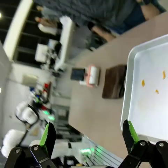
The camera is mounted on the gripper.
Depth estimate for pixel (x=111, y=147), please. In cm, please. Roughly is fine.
Its depth is about 55 centimetres.
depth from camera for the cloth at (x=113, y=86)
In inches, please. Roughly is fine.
About 24 inches from the camera.
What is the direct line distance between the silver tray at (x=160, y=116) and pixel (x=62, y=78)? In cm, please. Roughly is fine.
Approximately 486 centimetres.
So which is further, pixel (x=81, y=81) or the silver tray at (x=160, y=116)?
I think pixel (x=81, y=81).
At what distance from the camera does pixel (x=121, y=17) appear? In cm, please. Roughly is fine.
Approximately 62 centimetres.
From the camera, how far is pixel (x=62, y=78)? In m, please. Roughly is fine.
About 5.07 metres from the camera.
